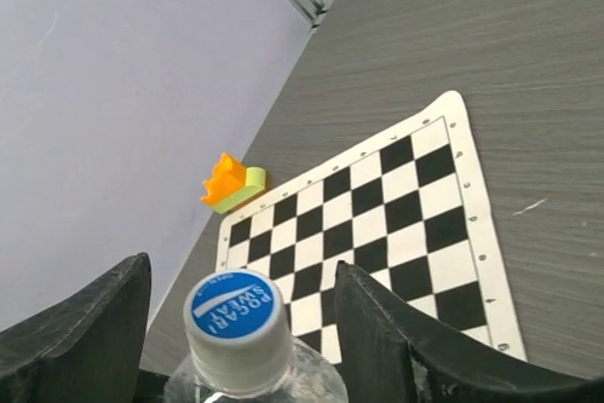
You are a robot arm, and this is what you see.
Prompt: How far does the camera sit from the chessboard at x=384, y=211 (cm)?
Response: approximately 49.6 centimeters

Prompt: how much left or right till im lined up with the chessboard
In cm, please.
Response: right by 13.0 centimeters

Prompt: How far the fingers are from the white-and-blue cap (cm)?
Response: approximately 1.1 centimeters

